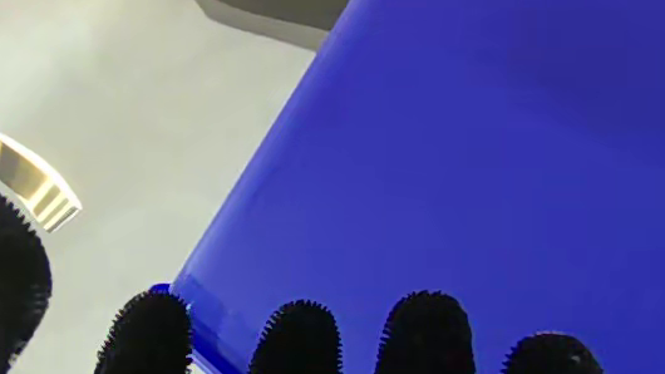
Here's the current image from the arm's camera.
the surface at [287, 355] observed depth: 134 millimetres
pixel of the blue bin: [590, 131]
